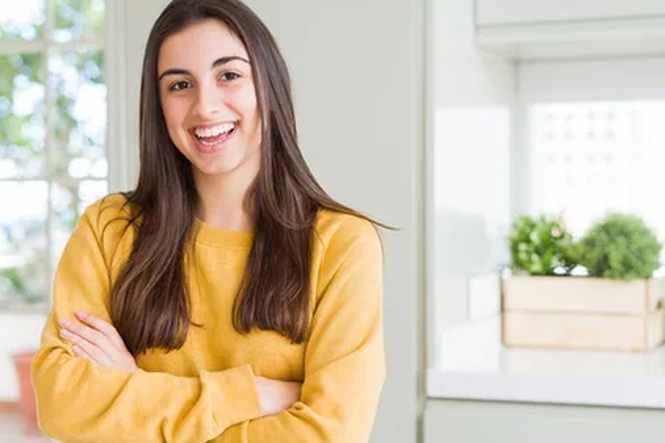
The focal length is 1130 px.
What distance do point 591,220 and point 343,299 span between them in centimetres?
165

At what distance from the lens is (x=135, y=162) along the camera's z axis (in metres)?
2.77

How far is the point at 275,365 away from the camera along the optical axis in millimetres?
1663

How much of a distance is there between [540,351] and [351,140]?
2.43 ft

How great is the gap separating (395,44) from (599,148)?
0.91 m

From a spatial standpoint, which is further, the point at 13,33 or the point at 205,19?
the point at 13,33

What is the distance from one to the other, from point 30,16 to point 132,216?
4.93 feet

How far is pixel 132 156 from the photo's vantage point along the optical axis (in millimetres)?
2766

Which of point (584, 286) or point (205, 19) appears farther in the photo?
point (584, 286)

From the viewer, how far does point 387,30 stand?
2547 millimetres

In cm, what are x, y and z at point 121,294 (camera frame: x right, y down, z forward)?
(-32, 11, 171)

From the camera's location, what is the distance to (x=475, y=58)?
2.82 meters

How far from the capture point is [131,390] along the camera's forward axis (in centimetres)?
156

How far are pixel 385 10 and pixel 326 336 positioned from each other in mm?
1112

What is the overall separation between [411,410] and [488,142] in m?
0.80

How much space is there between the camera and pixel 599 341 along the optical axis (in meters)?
2.81

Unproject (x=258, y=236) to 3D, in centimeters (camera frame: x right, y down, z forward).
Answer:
(-11, 2, 171)

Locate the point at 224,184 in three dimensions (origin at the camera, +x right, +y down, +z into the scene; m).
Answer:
(-0.17, -0.06, 1.76)

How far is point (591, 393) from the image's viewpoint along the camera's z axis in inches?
95.2

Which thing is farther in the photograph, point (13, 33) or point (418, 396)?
point (13, 33)

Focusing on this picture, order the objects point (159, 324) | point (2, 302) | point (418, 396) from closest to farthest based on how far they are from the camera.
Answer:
point (159, 324) < point (418, 396) < point (2, 302)

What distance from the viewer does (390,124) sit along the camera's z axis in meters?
2.55

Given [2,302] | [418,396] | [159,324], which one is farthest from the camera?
[2,302]
